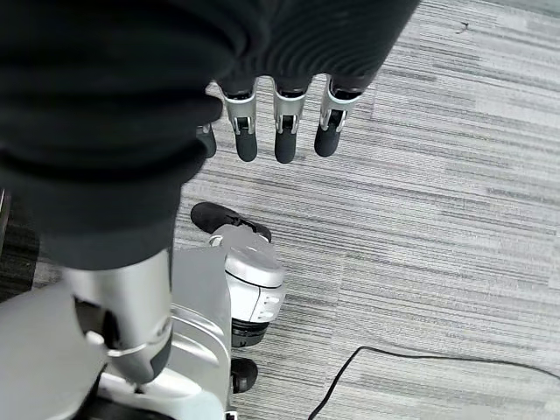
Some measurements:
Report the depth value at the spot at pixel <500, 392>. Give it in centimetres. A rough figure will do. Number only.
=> 59
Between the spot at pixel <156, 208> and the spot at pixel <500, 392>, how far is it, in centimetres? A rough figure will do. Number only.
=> 84
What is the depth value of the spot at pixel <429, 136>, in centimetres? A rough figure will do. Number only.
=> 61
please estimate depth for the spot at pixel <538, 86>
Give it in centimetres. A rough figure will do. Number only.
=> 61
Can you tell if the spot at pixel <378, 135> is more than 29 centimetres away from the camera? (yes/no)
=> yes
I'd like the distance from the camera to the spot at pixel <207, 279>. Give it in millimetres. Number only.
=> 269
